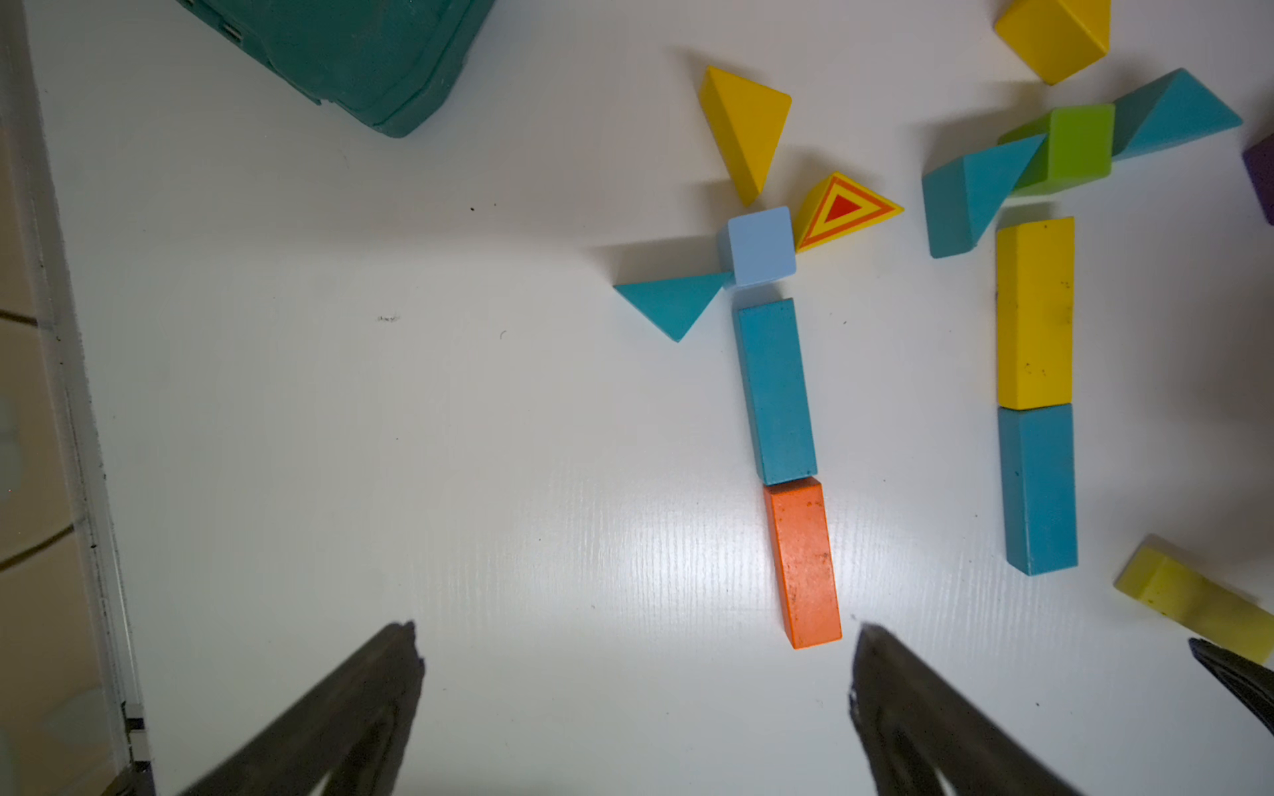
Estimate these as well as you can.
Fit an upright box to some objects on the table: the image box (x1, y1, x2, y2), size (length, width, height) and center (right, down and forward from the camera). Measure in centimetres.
yellow triangular block: [699, 66, 792, 206], [5.5, 3.1, 2.9], [5.5, -12.2, 21.7] cm
blue rectangular block: [717, 207, 796, 288], [3.2, 3.1, 3.0], [5.8, -6.8, 22.4] cm
blue triangular block: [922, 135, 1046, 258], [5.7, 3.2, 2.9], [16.1, -9.7, 22.2] cm

